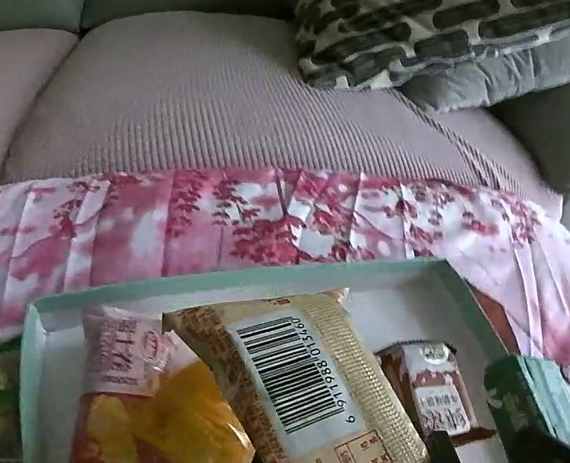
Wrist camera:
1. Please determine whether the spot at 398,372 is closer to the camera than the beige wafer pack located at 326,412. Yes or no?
No.
